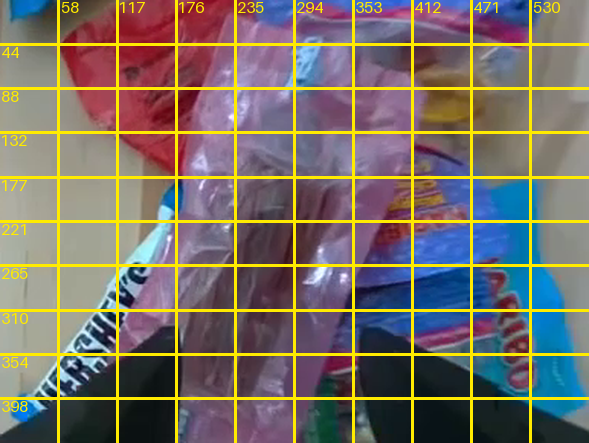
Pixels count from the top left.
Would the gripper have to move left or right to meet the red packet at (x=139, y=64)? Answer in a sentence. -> I'm going with left.
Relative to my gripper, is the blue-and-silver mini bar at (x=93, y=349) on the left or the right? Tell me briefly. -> Left, as far as I can tell.
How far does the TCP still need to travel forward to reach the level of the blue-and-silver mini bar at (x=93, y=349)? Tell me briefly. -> Close to 29 millimeters.
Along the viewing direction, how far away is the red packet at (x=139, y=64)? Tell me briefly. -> About 135 millimeters.
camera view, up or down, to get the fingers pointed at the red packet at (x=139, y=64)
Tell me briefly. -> Up in the wrist-cam view.
